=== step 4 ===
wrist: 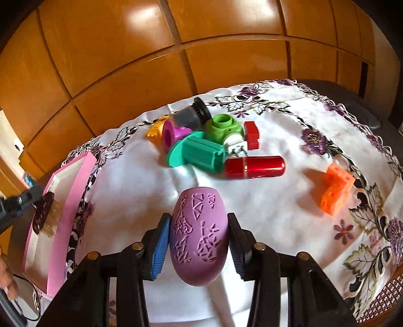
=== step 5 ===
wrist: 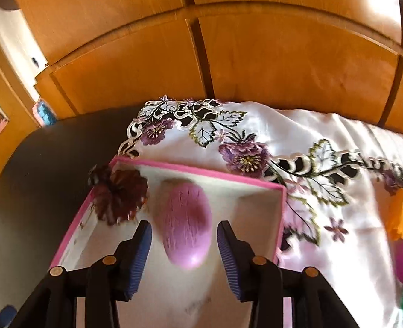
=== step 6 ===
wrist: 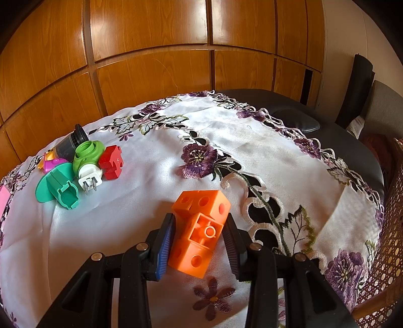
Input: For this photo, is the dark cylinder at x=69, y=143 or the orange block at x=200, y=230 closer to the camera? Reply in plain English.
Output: Comparing the dark cylinder at x=69, y=143 and the orange block at x=200, y=230, the smaller distance from the camera belongs to the orange block.
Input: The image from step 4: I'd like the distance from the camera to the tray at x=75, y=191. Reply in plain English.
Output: The z-distance from the camera to the tray at x=75, y=191 is 21.2 cm.
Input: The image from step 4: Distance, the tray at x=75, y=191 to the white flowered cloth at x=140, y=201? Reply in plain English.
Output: distance from the tray at x=75, y=191 to the white flowered cloth at x=140, y=201 is roughly 14.7 cm
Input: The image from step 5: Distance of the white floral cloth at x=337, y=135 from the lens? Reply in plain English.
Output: Along the camera's viewing axis, the white floral cloth at x=337, y=135 is 20.3 cm out.
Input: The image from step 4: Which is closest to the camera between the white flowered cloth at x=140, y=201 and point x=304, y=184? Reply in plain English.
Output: The nearer to the camera, of the white flowered cloth at x=140, y=201 and point x=304, y=184, is point x=304, y=184.
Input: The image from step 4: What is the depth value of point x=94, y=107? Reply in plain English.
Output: From the lens, point x=94, y=107 is about 38.3 cm away.
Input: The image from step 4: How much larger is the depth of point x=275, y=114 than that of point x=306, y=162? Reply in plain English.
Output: Measured from the camera, point x=275, y=114 sits behind point x=306, y=162 by 8.0 cm.
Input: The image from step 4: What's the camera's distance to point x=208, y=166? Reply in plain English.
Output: From the look of it, point x=208, y=166 is 18.7 cm from the camera.
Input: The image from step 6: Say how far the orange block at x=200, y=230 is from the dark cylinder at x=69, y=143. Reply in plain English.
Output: Measured point to point, the orange block at x=200, y=230 and the dark cylinder at x=69, y=143 are 23.9 cm apart.
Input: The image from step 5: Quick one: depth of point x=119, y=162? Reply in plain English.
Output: In camera coordinates, point x=119, y=162 has a depth of 20.0 cm.
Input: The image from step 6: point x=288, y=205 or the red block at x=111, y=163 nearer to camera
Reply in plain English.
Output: Of point x=288, y=205 and the red block at x=111, y=163, the lower depth value goes to point x=288, y=205.
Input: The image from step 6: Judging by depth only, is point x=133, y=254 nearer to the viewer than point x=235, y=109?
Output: Yes
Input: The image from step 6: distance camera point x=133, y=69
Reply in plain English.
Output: Point x=133, y=69 appears at a camera distance of 34.0 cm.
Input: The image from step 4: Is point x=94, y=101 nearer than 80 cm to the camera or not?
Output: Yes
